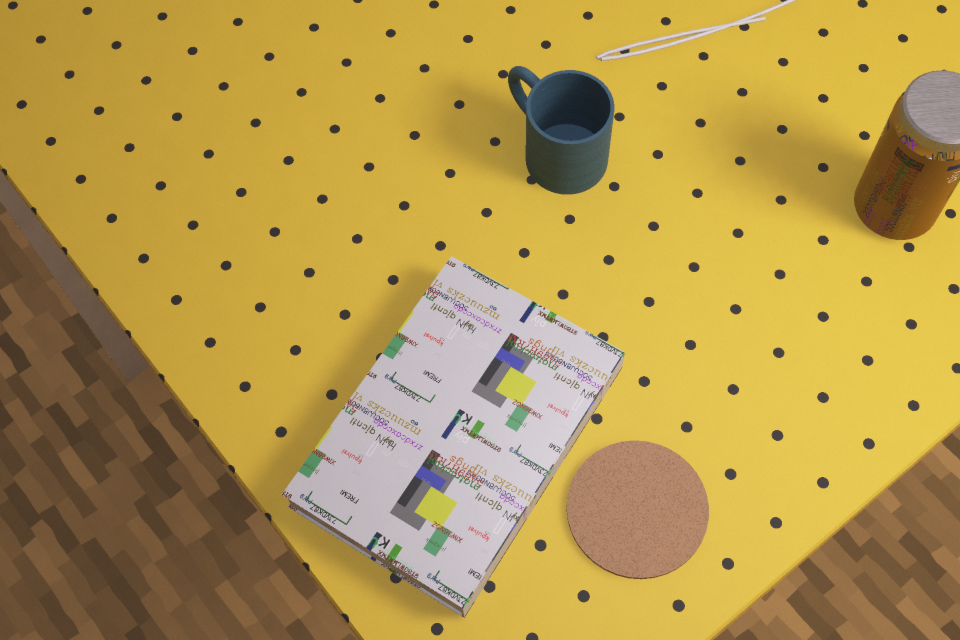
the coaster near (x=637, y=509) width across (cm): 10.1
the book near (x=455, y=434) width across (cm): 15.5
the book near (x=455, y=434) len (cm): 22.3
measured distance the coaster near (x=637, y=509) to the mug near (x=566, y=118) (cm): 32.9
